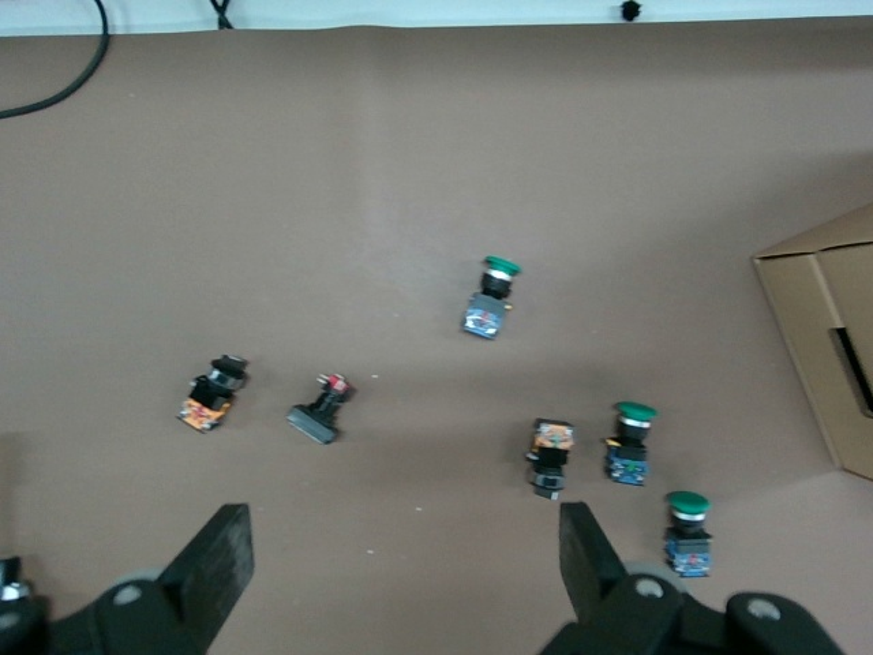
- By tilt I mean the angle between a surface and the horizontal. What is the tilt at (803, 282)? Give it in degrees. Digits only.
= 90
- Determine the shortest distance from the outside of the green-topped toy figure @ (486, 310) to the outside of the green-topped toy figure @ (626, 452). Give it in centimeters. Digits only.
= 14.2
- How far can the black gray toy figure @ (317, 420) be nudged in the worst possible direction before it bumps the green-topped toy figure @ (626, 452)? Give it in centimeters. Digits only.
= 26.0
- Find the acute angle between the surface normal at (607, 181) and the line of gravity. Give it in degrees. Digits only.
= 0
